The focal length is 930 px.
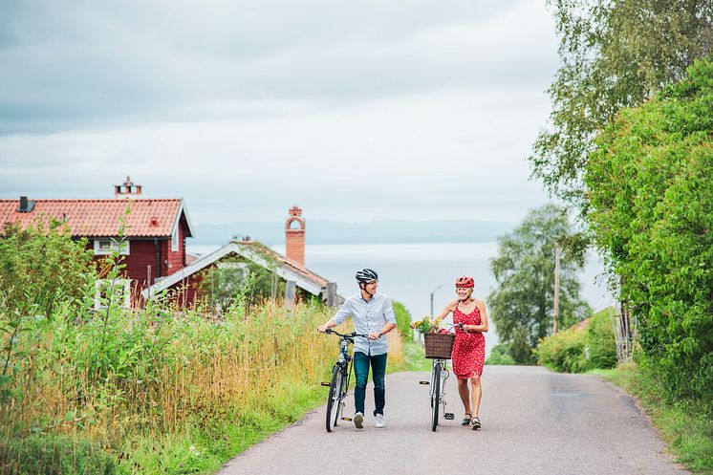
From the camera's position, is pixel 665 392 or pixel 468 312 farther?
pixel 665 392

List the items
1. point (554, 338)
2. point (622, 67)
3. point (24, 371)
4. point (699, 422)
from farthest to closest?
point (554, 338) > point (622, 67) > point (699, 422) > point (24, 371)

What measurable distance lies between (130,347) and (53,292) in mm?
8488

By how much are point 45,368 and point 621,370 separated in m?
17.9

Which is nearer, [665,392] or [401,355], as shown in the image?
[665,392]

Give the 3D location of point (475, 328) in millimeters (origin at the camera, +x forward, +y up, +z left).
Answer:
(11547, -1126, -1476)

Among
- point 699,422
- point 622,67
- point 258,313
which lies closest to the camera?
point 699,422

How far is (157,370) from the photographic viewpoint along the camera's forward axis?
1070 centimetres

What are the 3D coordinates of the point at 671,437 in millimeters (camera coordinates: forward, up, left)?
(11141, -2390, -3769)

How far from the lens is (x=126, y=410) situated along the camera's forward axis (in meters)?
10.0

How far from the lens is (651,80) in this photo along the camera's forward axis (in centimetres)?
2348

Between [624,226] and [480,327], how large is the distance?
12.3ft

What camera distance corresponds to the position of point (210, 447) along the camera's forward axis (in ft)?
32.4

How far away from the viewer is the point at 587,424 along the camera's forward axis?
41.2 ft

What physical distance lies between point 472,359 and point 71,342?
15.9ft

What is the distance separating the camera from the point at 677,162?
1191cm

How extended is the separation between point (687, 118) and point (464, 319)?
4.75 meters

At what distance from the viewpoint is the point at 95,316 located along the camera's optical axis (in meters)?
10.8

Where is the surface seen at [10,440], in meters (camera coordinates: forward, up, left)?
(7.69, -1.67, 2.86)

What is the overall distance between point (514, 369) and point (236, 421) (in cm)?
2813

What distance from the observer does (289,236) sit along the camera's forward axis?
48.2m

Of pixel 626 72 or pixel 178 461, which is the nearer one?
pixel 178 461

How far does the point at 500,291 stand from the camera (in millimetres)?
78875
